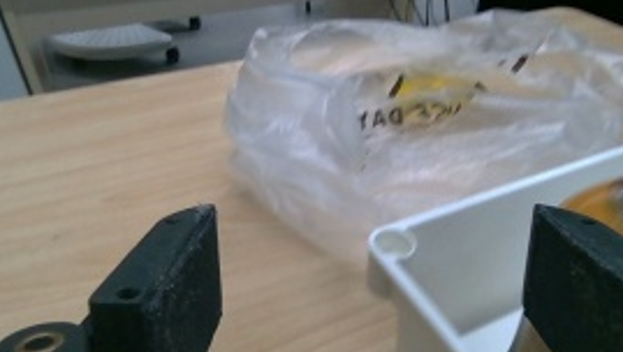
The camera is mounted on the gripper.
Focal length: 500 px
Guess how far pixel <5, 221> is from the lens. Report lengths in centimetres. approximately 32.5 cm
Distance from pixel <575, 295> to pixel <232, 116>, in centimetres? approximately 22.5 cm
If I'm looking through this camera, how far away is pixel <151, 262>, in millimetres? approximately 78 mm
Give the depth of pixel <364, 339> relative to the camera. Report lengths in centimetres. approximately 25.4 cm
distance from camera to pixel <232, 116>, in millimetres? approximately 282 mm
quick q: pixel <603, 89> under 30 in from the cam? yes
